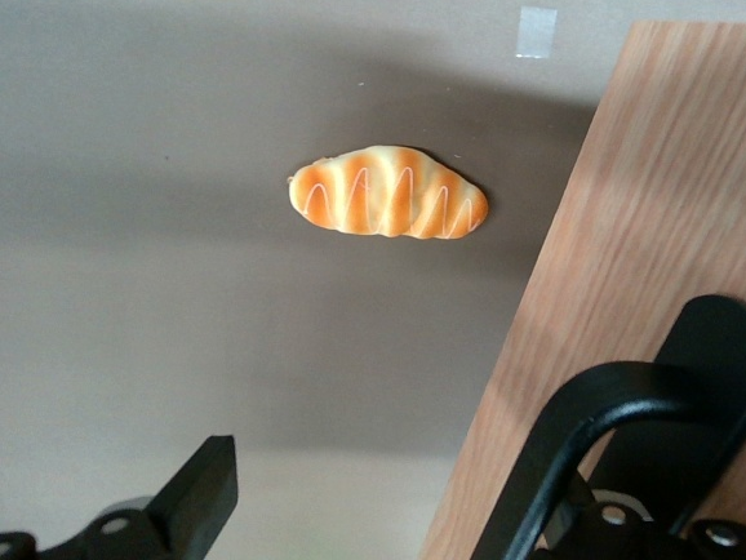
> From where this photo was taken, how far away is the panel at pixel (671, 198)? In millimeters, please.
133mm, roughly.
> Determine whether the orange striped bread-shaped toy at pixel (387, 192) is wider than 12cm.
No.
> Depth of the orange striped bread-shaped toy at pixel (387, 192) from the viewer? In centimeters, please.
The orange striped bread-shaped toy at pixel (387, 192) sits about 32.2cm away.
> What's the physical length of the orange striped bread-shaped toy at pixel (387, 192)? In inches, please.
It's 5.3in long.
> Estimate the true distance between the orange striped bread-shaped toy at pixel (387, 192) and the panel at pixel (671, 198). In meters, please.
Estimated: 0.209m.
